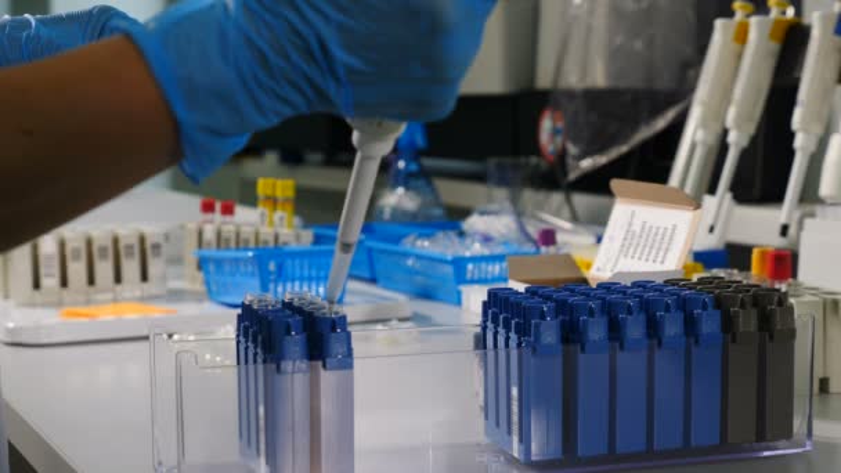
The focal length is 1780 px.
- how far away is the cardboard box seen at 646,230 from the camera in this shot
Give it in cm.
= 135
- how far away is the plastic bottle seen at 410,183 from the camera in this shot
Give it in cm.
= 212
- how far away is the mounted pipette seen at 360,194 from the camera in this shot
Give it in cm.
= 118
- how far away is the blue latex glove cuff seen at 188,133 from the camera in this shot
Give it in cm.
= 88
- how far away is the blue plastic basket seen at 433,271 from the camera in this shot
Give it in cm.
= 167
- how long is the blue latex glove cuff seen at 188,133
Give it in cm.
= 8
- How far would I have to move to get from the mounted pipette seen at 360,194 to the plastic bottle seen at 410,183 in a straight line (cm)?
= 95
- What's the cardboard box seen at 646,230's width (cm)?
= 9
